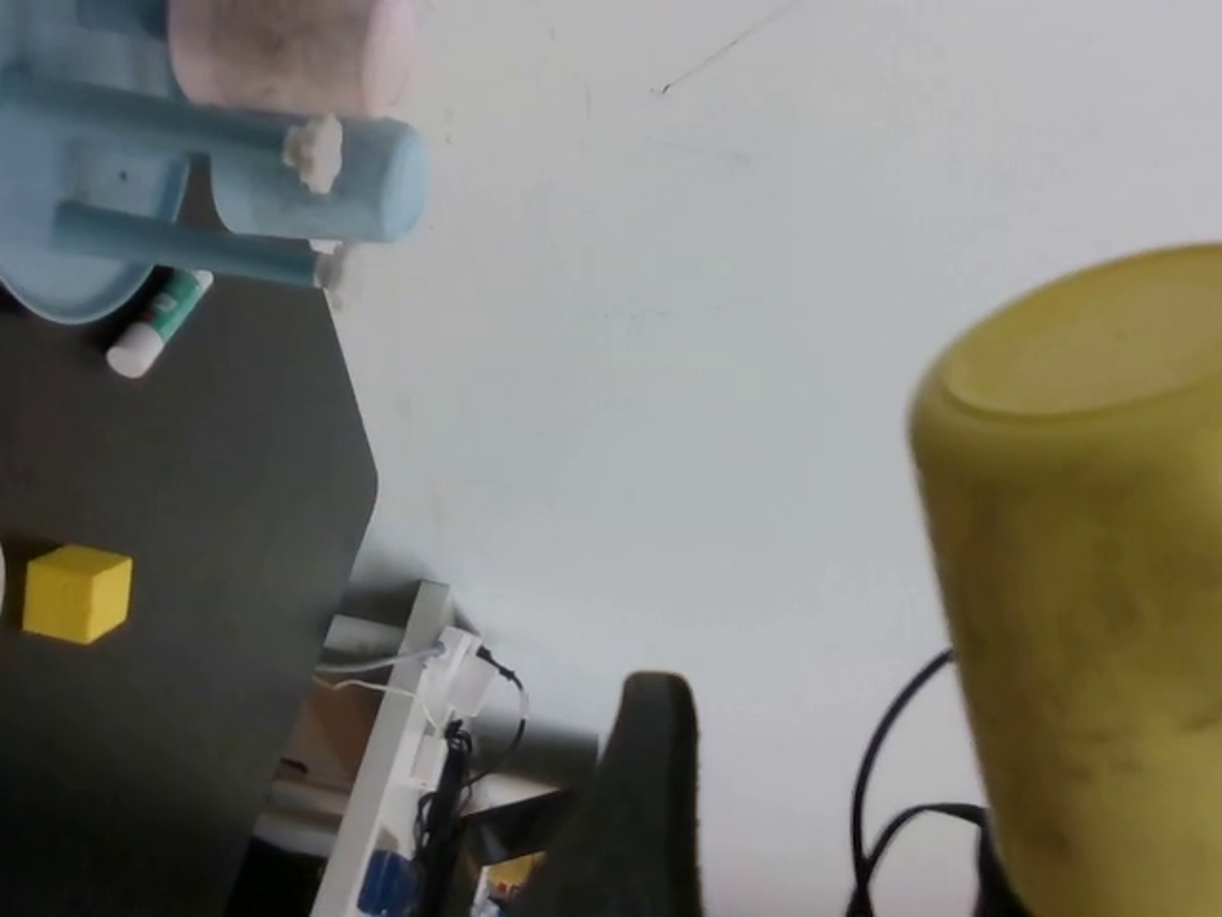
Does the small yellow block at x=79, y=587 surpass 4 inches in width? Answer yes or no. no
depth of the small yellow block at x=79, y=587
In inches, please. roughly 20.5 inches
